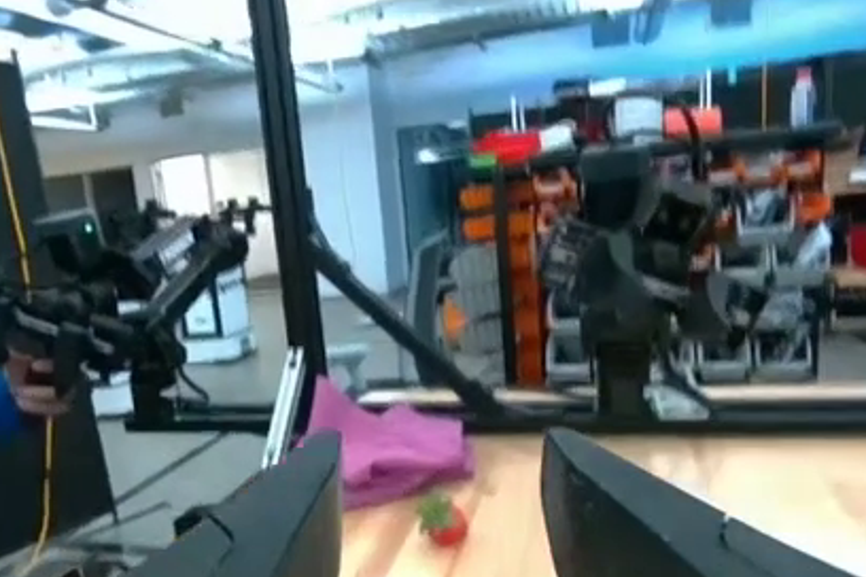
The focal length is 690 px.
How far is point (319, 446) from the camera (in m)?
0.099
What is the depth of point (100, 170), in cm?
496.6
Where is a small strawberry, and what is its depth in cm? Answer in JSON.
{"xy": [444, 525], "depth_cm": 53.8}
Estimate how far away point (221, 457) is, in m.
3.414
